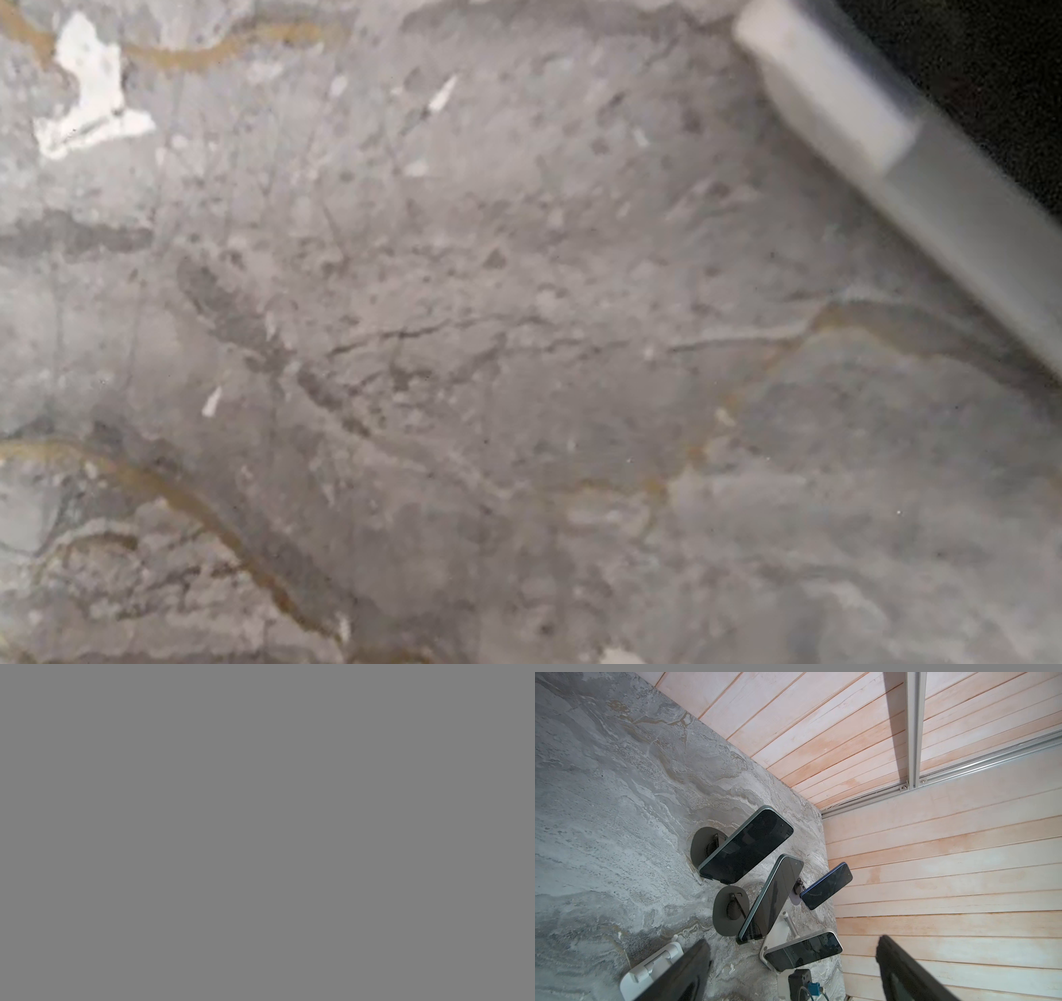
The point at 895,50 is how far from the camera, in centimeters?
Answer:
Roughly 8.2cm.
The point at 48,274 is how far from the camera, in centimeters?
Answer:
Roughly 8.7cm.
The point at 156,158 is how far from the camera, in centimeters?
Answer:
Roughly 8.9cm.
The point at 197,650 is how far from the camera, in centimeters?
Answer:
Roughly 9.1cm.
